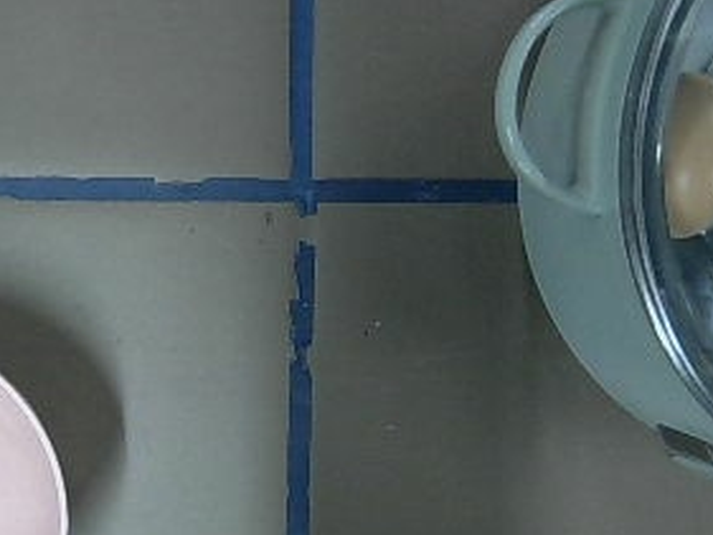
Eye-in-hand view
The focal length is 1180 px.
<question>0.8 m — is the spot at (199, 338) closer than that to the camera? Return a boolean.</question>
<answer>true</answer>
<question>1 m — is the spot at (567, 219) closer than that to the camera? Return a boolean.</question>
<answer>true</answer>
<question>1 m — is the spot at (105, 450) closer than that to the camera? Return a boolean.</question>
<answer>true</answer>
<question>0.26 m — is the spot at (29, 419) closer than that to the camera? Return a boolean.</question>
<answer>false</answer>
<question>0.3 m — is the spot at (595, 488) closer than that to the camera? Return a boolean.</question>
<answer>false</answer>
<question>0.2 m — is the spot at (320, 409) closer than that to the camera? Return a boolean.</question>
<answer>false</answer>
